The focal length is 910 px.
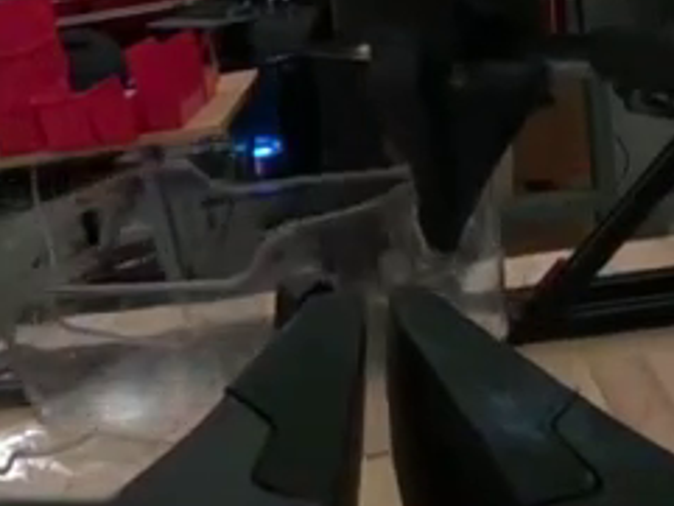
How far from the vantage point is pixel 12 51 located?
6.997 ft

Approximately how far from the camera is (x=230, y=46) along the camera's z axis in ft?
10.62

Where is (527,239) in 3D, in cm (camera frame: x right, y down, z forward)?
(49.6, -4.0, 240.3)

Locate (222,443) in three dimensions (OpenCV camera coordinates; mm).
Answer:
(-9, 14, 68)

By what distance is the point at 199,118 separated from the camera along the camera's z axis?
2242 mm

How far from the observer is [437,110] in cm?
36.1

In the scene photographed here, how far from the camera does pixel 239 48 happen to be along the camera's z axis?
10.626 feet

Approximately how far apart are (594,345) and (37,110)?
1731 mm

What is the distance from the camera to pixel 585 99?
2496 millimetres

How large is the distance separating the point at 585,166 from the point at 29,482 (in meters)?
2.10

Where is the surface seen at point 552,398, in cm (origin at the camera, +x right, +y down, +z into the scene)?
(1.8, 1.2, 7.7)

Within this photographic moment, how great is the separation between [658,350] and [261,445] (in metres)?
0.72

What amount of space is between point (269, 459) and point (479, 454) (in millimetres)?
18

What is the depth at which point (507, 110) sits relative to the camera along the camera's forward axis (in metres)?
0.36

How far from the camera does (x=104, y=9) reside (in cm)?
370.7

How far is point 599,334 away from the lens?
0.78 meters

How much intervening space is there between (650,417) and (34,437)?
48.3 cm
